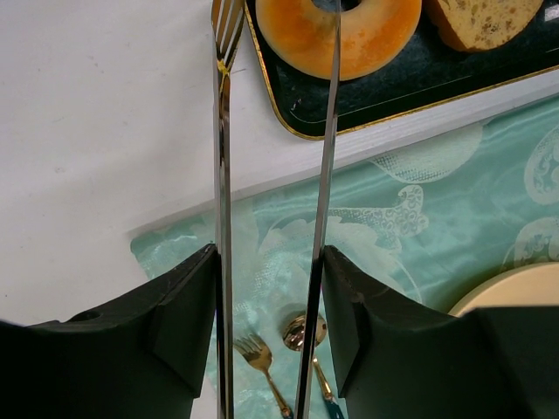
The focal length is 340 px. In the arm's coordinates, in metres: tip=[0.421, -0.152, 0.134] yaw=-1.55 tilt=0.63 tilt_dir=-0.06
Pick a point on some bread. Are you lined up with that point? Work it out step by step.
Bread: at (341, 39)
Where the gripper would land if lowered straight down: (265, 197)
Offset right in the picture ≈ 0.046 m
Offset up in the picture ≈ 0.100 m
Picture right, in the arm's axes = (cos(yaw), sin(yaw)) = (cos(-1.55), sin(-1.55)) = (0.021, -1.000)
Picture up, in the arm's axes = (-sin(yaw), cos(yaw)) = (1.000, 0.021)
Move = offset right × picture right + offset up × picture up = 0.046 × (0.021, -1.000) + 0.100 × (1.000, 0.021) = (0.101, -0.044) m
Target = tip + move = (0.421, -0.152) + (0.101, -0.044) = (0.522, -0.196) m
Length of the move = √(0.101² + (-0.044)²) = 0.110 m
Lined up (within 0.02 m)? 0.110 ≥ 0.02, so no
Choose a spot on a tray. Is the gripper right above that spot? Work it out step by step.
Tray: at (419, 78)
Where the gripper would land if lowered straight down: (265, 197)
Offset right in the picture ≈ 0.113 m
Offset up in the picture ≈ 0.083 m
Picture right, in the arm's axes = (cos(yaw), sin(yaw)) = (cos(-1.55), sin(-1.55)) = (0.021, -1.000)
Picture up, in the arm's axes = (-sin(yaw), cos(yaw)) = (1.000, 0.021)
Move = offset right × picture right + offset up × picture up = 0.113 × (0.021, -1.000) + 0.083 × (1.000, 0.021) = (0.085, -0.111) m
Target = tip + move = (0.421, -0.152) + (0.085, -0.111) = (0.506, -0.263) m
Length of the move = √(0.085² + (-0.111)²) = 0.140 m
Lined up (within 0.02 m)? 0.140 ≥ 0.02, so no
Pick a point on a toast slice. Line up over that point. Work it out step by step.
Toast slice: at (480, 22)
Where the gripper would land if lowered straight down: (265, 197)
Offset right in the picture ≈ 0.136 m
Offset up in the picture ≈ 0.113 m
Picture right, in the arm's axes = (cos(yaw), sin(yaw)) = (cos(-1.55), sin(-1.55)) = (0.021, -1.000)
Picture up, in the arm's axes = (-sin(yaw), cos(yaw)) = (1.000, 0.021)
Move = offset right × picture right + offset up × picture up = 0.136 × (0.021, -1.000) + 0.113 × (1.000, 0.021) = (0.116, -0.134) m
Target = tip + move = (0.421, -0.152) + (0.116, -0.134) = (0.537, -0.286) m
Length of the move = √(0.116² + (-0.134)²) = 0.177 m
Lined up before moving (within 0.02 m)? 0.177 ≥ 0.02, so no
